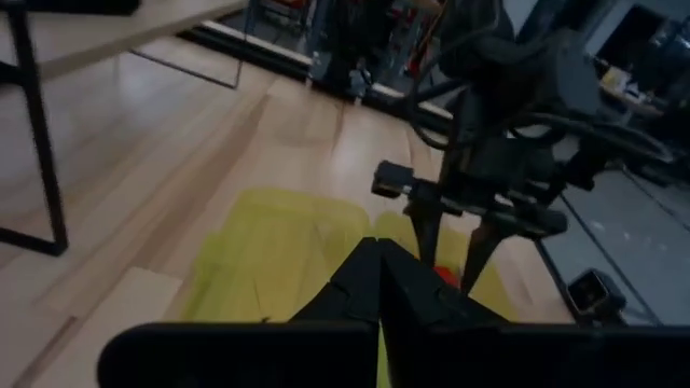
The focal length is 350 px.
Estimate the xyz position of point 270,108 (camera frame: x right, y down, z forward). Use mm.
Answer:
(-129, -148, 579)

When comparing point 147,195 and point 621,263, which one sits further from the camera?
point 621,263

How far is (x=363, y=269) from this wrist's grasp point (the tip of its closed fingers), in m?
0.029

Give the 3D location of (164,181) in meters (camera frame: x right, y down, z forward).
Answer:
(-0.186, -0.016, 0.352)

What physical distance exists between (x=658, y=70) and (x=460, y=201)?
4.916 m

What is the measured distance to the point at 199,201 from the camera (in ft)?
1.149

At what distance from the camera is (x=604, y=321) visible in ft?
1.293

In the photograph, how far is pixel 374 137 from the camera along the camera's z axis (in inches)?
24.98

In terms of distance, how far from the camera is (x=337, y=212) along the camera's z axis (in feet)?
1.369

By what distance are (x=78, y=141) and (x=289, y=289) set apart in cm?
26.5

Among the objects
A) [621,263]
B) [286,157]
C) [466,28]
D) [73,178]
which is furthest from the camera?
[621,263]

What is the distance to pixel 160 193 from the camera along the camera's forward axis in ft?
1.109

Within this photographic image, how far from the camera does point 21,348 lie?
0.203 metres

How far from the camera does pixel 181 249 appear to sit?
29.7 centimetres

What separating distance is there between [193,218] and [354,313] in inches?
12.03

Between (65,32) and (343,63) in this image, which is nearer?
(65,32)

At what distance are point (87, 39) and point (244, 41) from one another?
1.860ft

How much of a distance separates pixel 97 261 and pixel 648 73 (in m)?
5.187

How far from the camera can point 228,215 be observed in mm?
348

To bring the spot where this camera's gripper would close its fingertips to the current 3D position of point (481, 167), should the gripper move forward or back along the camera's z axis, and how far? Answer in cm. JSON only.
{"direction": "forward", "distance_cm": 18.5}

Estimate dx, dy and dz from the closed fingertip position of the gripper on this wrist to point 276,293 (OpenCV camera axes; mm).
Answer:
(-71, 63, 188)

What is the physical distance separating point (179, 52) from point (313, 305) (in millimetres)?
700

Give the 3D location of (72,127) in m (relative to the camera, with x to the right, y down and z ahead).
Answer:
(-0.291, -0.074, 0.365)

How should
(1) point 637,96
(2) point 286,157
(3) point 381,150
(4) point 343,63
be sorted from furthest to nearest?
1. (1) point 637,96
2. (4) point 343,63
3. (3) point 381,150
4. (2) point 286,157

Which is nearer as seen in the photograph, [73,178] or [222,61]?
[73,178]

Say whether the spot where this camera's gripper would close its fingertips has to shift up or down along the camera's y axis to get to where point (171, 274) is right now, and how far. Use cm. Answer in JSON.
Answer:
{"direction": "down", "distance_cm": 4.2}

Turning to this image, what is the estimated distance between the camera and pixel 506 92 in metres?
0.321
